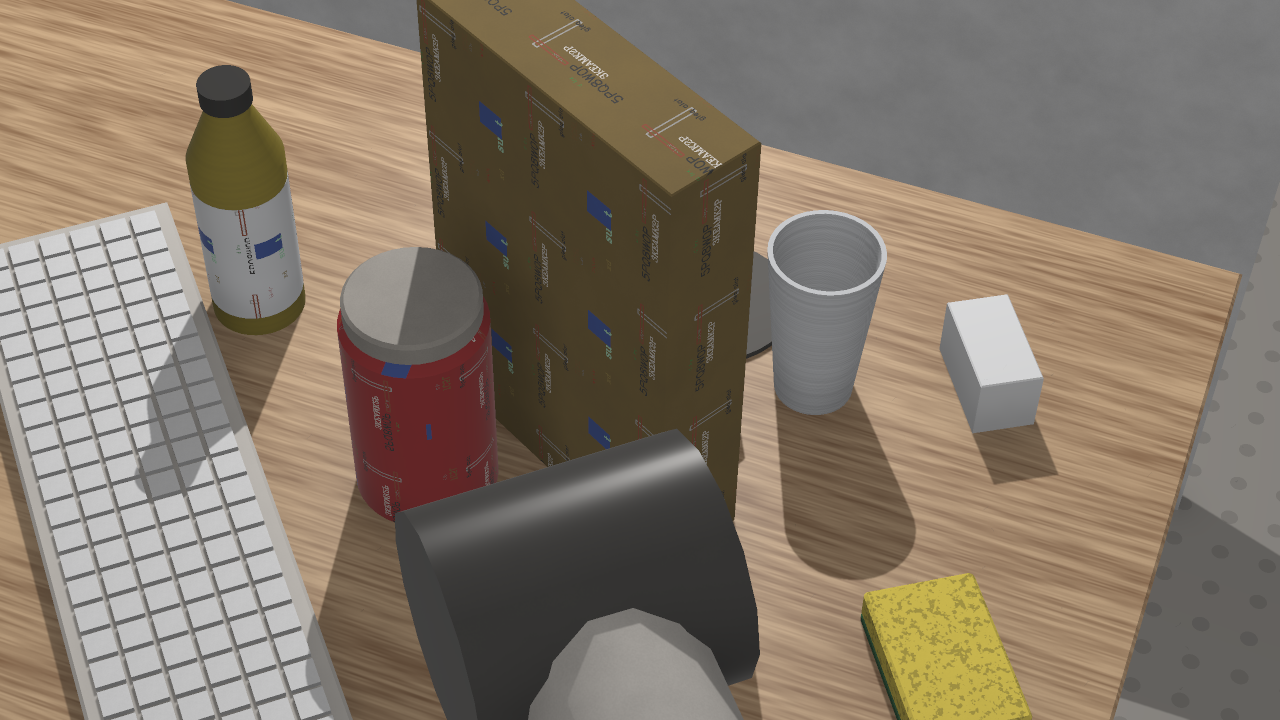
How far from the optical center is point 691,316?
110.9 centimetres

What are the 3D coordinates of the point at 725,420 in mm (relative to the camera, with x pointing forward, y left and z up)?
(1197, -46, -32)

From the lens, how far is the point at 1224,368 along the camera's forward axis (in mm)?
2246

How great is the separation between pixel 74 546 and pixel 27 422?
98 millimetres

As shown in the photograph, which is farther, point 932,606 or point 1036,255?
point 1036,255

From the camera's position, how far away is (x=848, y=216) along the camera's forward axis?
127.8cm

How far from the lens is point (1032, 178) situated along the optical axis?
1.90 metres

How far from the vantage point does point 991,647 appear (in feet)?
3.90

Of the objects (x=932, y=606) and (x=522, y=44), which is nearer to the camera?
(x=522, y=44)

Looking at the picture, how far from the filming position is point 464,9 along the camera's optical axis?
1120 millimetres

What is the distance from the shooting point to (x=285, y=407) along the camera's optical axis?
4.354 feet

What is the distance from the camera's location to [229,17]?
1564 millimetres

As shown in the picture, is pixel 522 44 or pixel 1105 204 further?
pixel 1105 204

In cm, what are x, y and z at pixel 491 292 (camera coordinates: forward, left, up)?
(123.9, 8.2, 3.7)

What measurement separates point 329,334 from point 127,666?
26.5 centimetres

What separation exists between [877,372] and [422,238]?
301mm

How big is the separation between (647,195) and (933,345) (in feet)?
1.21
